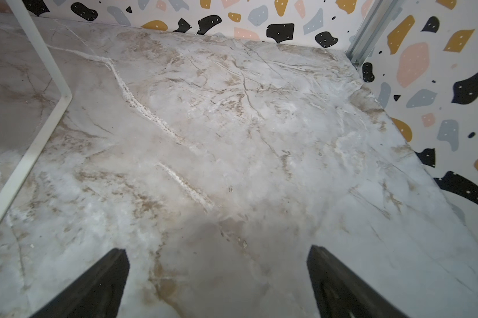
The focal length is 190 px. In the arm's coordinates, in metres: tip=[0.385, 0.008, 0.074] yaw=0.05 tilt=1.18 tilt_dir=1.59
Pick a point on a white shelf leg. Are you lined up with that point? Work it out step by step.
White shelf leg: at (36, 143)
Spot straight below the gripper: (213, 279)
Gap right in the image: about -0.179 m
Gap up in the image: about 0.102 m
Image right, in the arm's axes = (cos(yaw), sin(yaw)) = (cos(0.05), sin(0.05)) = (0.999, 0.050)
Image up, in the arm's axes = (-sin(yaw), cos(yaw)) = (-0.050, 0.999)
Move = gap right * image right + gap up * image up = -0.179 * (0.999, 0.050) + 0.102 * (-0.050, 0.999) = (-0.184, 0.093) m
New position = tip + move = (0.385, 0.008) + (-0.184, 0.093) = (0.201, 0.101) m
Distance to move = sqrt((-0.184)^2 + 0.093^2) = 0.206 m
Lined up (within 0.02 m)? 0.206 >= 0.02, so no
